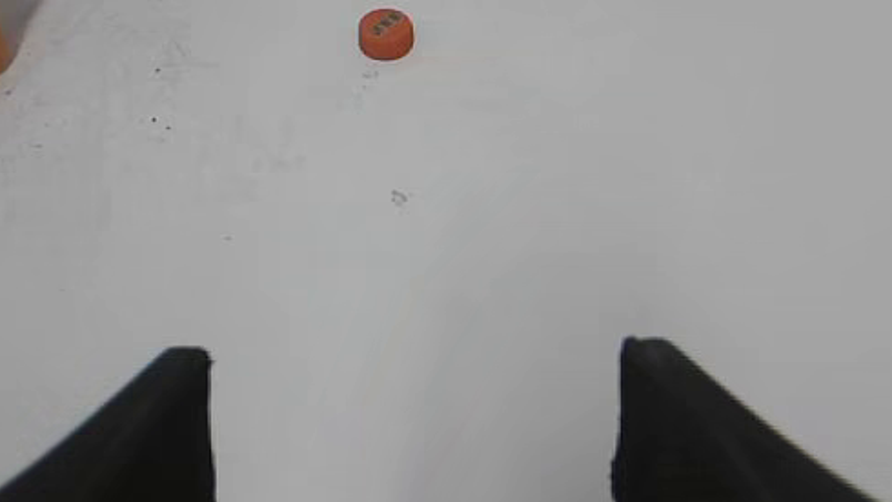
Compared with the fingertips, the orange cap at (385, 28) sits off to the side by 0.01 meters left.
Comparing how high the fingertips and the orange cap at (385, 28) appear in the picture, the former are lower.
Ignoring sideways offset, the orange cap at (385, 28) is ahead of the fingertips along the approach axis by 0.37 meters.
